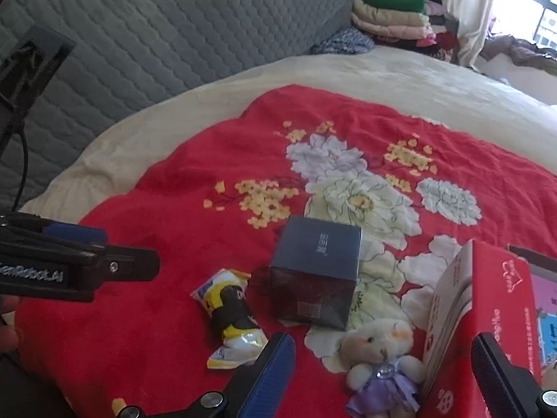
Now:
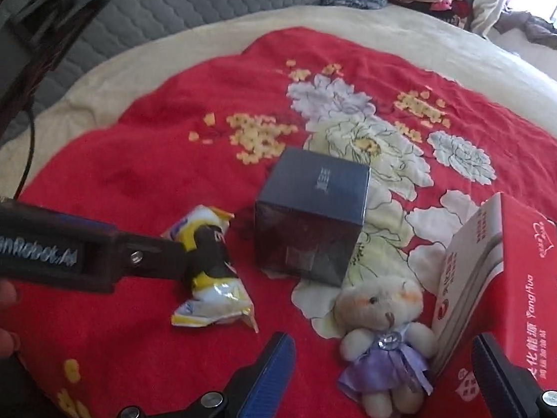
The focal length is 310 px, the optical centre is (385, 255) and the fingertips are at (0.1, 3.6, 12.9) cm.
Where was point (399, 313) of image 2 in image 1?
[391, 349]
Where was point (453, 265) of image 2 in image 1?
[438, 304]
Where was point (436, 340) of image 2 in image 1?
[424, 368]
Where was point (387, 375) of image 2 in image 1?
[384, 399]
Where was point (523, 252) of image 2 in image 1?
[491, 290]
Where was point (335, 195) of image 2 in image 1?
[332, 257]
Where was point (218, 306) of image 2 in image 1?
[245, 352]
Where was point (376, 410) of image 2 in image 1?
out of view
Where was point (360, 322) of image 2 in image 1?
[361, 358]
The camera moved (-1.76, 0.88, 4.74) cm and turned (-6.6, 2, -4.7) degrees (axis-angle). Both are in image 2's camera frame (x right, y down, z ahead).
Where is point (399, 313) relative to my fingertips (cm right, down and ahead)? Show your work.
Same point in image 1: (391, 349)
Lens distortion: small
Without the rotation = (391, 349) rotated by (6.6, -2, 4.7) degrees = (374, 311)
Parallax in x = 374 − 399 = -25 px
Pixels from centre = 374 − 385 = -11 px
Depth = (focal length × move right − pixels from centre × move ahead) / parallax = (310 × (-1.76) − (-11) × 4.74) / (-25) = (-545.6 − (-52.14)) / (-25) = -493.46 / (-25) = 19.7 cm
Right of the camera = (x − centre x) × depth / focal length = (399 − 385) × 19.7 / 310 = 0.9 cm
Down from the camera = (y − centre y) × depth / focal length = (313 − 255) × 19.7 / 310 = 3.7 cm
From the fingertips = (right, down, depth) − fingertips = (0.9, 3.7, 19.7) − (0.1, 3.6, 12.9) = (0.8, 0.1, 6.8) cm
If I closed now, would that point be between the fingertips? no
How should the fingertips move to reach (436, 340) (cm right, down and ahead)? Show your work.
Same point in image 1: (424, 368)
Lens distortion: small
Without the rotation = (424, 368) rotated by (6.6, -2, 4.7) degrees = (404, 331)
Parallax in x = 404 − 436 = -32 px
Pixels from centre = 404 − 385 = 19 px
Depth = (focal length × move right − pixels from centre × move ahead) / parallax = (310 × (-1.76) − 19 × 4.74) / (-32) = (-545.6 − 90.06) / (-32) = -635.66 / (-32) = 19.9 cm
Right of the camera ≈ 3.4 cm
Down from the camera ≈ 5.6 cm
From the fingertips = (right, down, depth) − fingertips = (3.4, 5.6, 19.9) − (0.1, 3.6, 12.9) = (3.3, 2.0, 7.0) cm
If I closed now, would that point be between the fingertips? no
